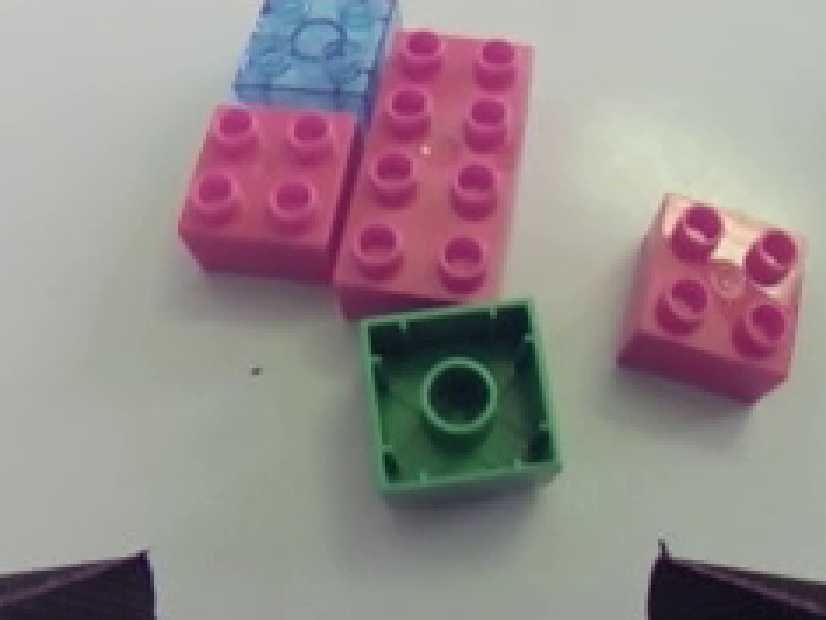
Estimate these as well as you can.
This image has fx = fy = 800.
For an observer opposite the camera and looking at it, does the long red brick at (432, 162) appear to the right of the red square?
no

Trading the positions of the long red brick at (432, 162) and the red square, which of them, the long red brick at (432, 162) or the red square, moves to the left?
the long red brick

